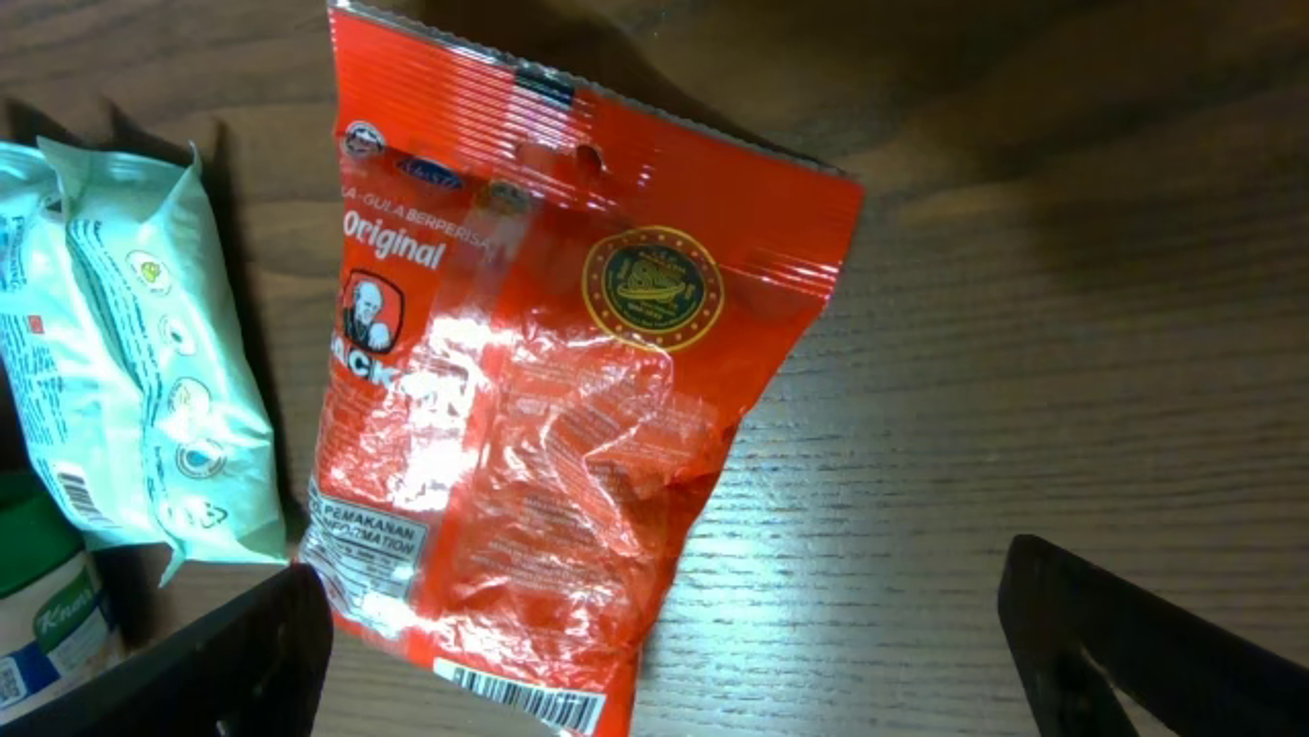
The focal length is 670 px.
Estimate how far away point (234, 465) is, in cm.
19.4
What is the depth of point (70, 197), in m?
0.173
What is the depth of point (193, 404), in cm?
18.7
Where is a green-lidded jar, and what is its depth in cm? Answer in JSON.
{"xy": [62, 643], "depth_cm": 21.3}
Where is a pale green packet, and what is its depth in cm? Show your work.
Position in the image: (148, 430)
Opposite edges: (70, 148), (181, 561)
Size in the image = sqrt((181 - 70)**2 + (561 - 148)**2) = 428 px
Actual size ~ 12.3 cm
Distance = focal length * actual size / size in the image = 670 * 12.3 / 428 = 19.3 cm
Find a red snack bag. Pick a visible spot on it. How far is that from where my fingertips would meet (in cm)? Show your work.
Where the fingertips would meet: at (647, 609), depth ~ 9.5 cm
Red snack bag: at (598, 252), depth ~ 13.6 cm
Forward = object depth - fingertip depth = 13.6 - 9.5 = 4.1 cm
Right of the fingertips ~ -1.0 cm
Down from the fingertips ~ -5.8 cm
Straight-line distance = sqrt(forward**2 + right**2 + down**2) = sqrt(4.1**2 + (-1.0)**2 + (-5.8)**2) = 7.2 cm
